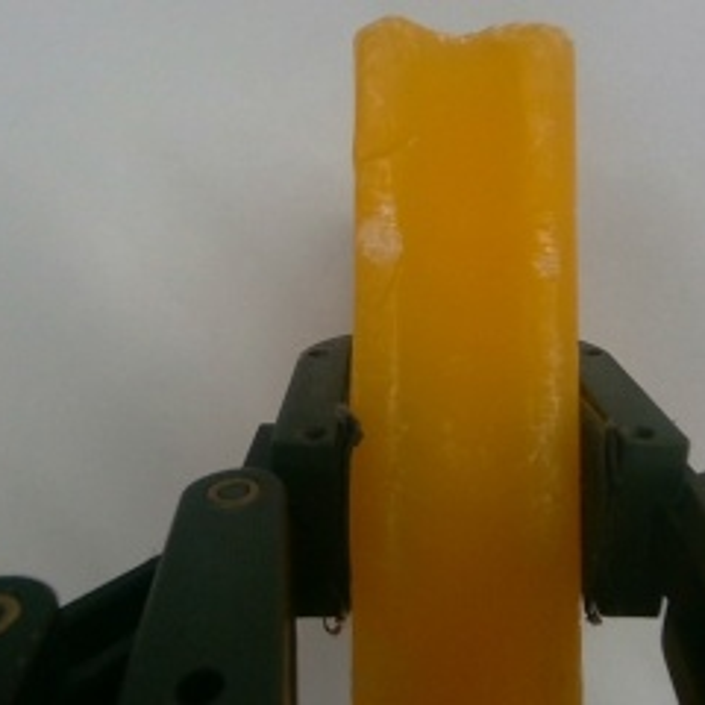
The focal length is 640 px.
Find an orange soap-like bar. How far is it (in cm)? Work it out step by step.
Position in the image: (462, 392)
Edge pixels: (354, 362), (578, 360)
Size in pixels = √((578 - 354)² + (362 - 360)²) = 224 px
Physical size ≈ 2.9 cm
Depth = focal length · physical size / size in pixels = 640 · 2.9 / 224 = 8.3 cm
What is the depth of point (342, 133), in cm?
17.0
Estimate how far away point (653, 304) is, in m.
0.166
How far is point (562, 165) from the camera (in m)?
0.084
